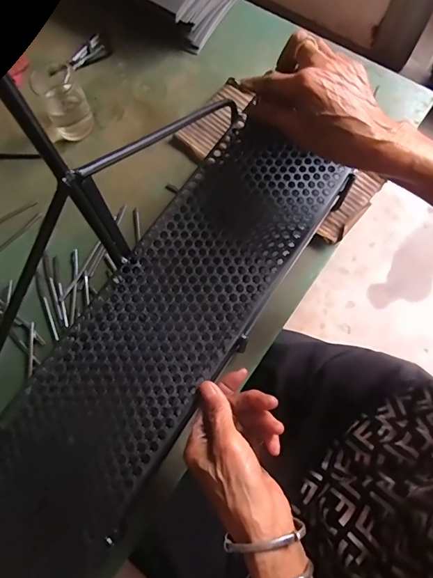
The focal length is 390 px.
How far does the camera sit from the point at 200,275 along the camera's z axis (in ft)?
1.28

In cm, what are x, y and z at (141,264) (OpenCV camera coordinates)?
(-7.5, -2.4, 39.4)

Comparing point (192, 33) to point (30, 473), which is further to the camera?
point (192, 33)

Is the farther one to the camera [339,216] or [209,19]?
[209,19]

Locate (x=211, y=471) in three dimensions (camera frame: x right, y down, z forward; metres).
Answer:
(-0.004, 0.143, 0.306)

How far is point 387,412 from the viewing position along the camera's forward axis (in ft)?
1.33

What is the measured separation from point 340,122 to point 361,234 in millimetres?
840

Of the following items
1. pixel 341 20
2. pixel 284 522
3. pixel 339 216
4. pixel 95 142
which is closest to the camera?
pixel 284 522

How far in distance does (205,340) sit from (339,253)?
861mm

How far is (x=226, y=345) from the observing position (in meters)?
0.37

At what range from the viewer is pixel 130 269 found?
1.290ft

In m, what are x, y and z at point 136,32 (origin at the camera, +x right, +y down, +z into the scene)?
(-0.122, -0.391, 0.596)

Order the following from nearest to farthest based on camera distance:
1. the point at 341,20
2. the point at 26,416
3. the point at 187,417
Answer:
1. the point at 187,417
2. the point at 26,416
3. the point at 341,20

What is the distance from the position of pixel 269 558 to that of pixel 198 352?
169 millimetres

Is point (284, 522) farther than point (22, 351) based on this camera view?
No

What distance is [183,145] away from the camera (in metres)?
0.54

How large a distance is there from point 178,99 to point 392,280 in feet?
2.76

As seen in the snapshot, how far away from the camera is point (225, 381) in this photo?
360mm

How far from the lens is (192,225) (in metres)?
0.41

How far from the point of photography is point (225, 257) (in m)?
0.40

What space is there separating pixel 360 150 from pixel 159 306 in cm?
23.0

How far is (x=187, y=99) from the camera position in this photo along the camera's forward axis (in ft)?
1.82

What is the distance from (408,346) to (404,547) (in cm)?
86.8
